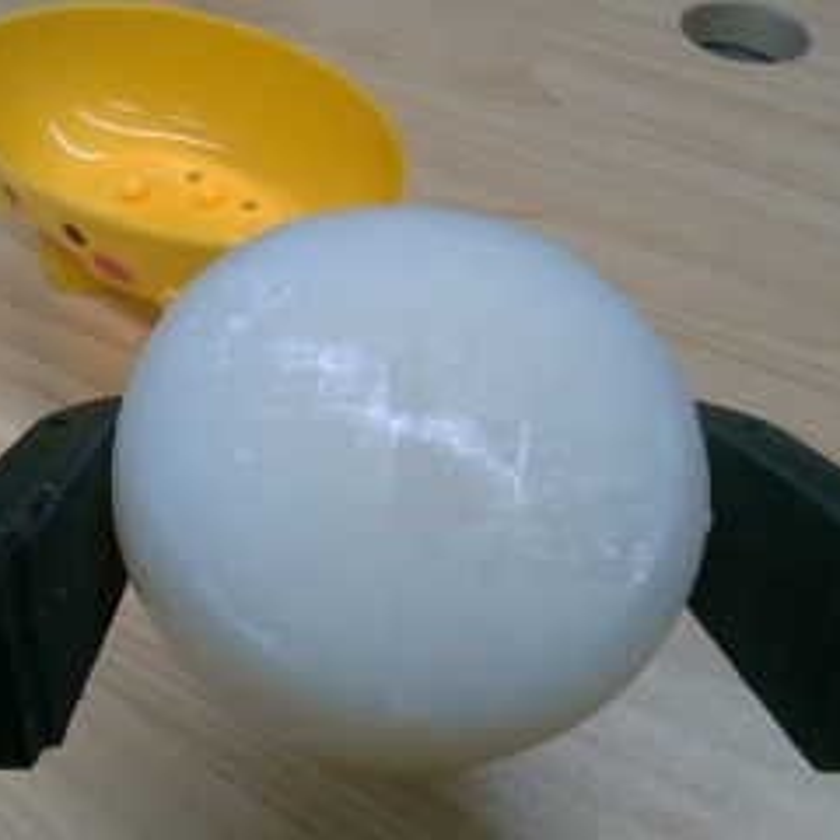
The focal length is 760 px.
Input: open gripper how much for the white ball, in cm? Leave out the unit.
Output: 5.9
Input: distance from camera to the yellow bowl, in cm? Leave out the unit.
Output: 20.8
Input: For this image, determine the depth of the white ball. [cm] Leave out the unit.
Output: 7.2
